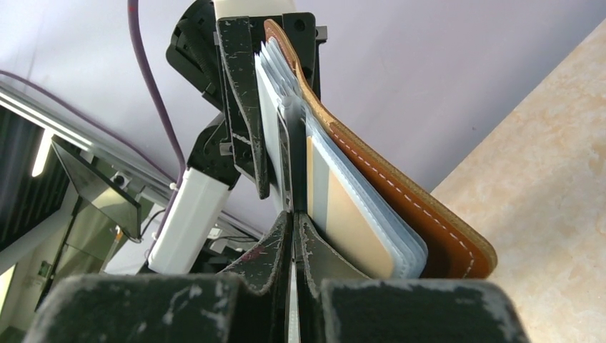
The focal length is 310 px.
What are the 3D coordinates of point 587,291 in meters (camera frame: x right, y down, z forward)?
(0.302, 0.125, 0.325)

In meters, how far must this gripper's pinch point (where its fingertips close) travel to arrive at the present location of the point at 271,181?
0.03

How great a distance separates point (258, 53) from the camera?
203mm

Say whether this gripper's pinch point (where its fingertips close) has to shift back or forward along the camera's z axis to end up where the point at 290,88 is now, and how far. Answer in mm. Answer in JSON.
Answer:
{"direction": "back", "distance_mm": 27}

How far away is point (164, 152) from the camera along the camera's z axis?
0.71 metres

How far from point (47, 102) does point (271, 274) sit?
2.769ft

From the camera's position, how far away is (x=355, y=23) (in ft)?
1.83

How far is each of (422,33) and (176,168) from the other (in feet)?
1.96

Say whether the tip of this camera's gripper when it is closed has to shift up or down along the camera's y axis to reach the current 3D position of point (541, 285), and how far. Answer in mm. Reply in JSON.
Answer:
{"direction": "down", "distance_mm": 114}

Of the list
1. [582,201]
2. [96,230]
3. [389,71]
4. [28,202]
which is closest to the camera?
[582,201]

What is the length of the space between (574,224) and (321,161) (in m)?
0.42

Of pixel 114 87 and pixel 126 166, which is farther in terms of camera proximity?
pixel 126 166

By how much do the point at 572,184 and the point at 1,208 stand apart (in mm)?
4408

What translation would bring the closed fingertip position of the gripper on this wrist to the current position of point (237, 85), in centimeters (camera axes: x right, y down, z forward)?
(-3.6, -7.5, 4.1)

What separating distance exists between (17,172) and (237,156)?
157.40 inches

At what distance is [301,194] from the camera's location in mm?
135

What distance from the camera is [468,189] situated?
0.56 m

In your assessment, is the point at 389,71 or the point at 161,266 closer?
the point at 161,266

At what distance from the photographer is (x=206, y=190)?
35.4 cm

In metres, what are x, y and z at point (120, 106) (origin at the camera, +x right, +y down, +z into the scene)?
(-0.400, -0.146, 0.670)

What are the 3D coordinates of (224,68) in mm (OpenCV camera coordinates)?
(-53, -70, 206)

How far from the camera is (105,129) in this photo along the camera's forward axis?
699 millimetres

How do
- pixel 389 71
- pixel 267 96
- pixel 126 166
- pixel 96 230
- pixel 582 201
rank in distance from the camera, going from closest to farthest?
pixel 267 96 → pixel 582 201 → pixel 389 71 → pixel 126 166 → pixel 96 230

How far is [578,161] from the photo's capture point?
15.97 inches

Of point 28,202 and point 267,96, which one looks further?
point 28,202

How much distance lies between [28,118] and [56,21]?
22.8cm

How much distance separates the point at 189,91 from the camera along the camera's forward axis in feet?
2.07
